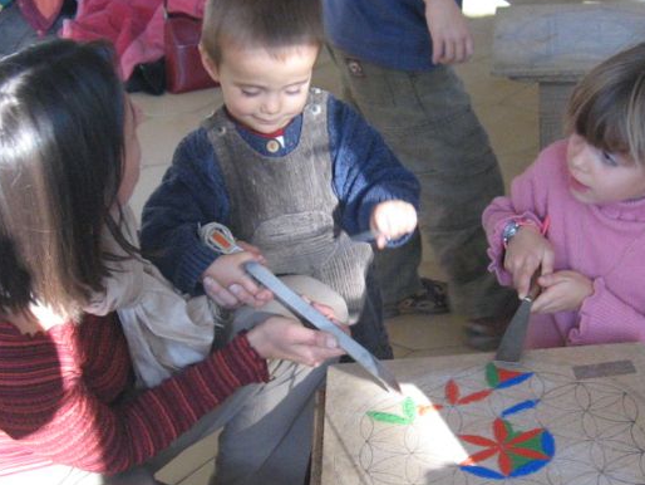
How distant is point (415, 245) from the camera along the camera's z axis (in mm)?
2136

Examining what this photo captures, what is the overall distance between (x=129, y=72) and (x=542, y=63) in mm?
1615

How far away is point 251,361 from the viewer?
1.36 meters

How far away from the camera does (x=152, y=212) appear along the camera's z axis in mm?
1518

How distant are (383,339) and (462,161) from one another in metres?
0.47

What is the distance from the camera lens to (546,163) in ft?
5.08

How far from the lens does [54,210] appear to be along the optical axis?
1.15m

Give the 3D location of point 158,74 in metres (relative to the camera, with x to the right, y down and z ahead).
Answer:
(-0.47, -0.48, 3.44)

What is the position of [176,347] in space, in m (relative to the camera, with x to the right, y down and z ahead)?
(-0.17, 0.12, 1.40)

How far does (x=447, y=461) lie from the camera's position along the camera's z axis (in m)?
1.21

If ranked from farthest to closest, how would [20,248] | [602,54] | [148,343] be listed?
[602,54], [148,343], [20,248]

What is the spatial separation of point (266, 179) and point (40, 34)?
95.8 inches

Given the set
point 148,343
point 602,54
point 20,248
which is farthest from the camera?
point 602,54

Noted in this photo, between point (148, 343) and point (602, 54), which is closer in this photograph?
point (148, 343)

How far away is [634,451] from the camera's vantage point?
46.4 inches

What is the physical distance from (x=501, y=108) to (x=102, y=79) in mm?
1945

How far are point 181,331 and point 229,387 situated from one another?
86 millimetres

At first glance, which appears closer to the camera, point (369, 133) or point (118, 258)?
point (118, 258)

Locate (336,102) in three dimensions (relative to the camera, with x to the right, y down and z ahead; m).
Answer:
(0.02, -0.19, 1.60)

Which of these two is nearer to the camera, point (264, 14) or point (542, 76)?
point (264, 14)

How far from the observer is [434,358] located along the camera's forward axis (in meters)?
1.38

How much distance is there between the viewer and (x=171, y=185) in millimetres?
1539

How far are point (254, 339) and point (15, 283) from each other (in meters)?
0.30
